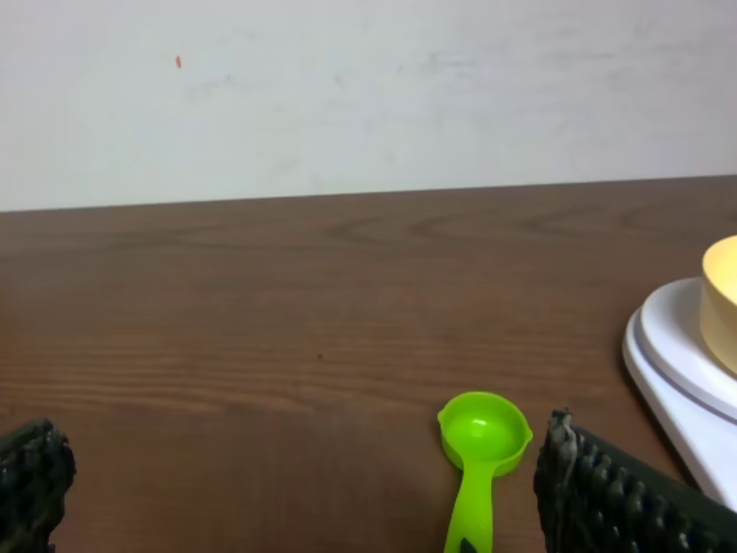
Query: If a printed copy of the photo were rotated by 180 degrees twice, where would the white scale at 728,424 be, right or left?
Result: Right.
Query: To centre the white scale at 728,424 in a zoomed-in view, which direction should the view window pan, right or left?
Result: Right.
